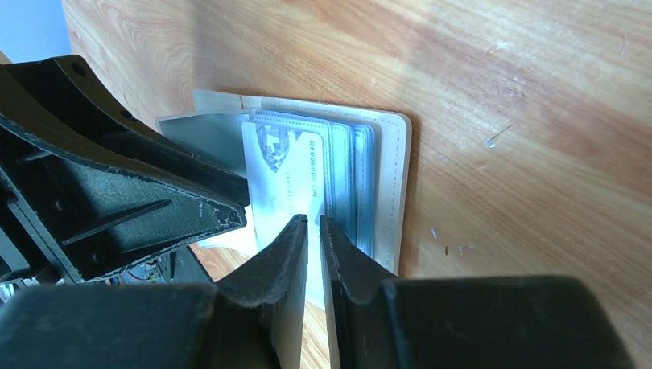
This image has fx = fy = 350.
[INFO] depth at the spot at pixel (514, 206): 0.105 meters
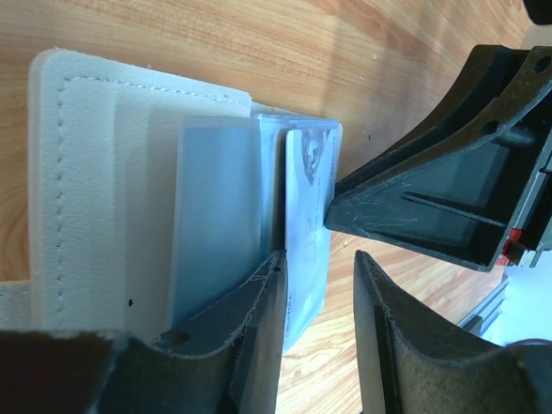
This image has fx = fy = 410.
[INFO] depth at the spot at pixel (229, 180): 0.126 meters
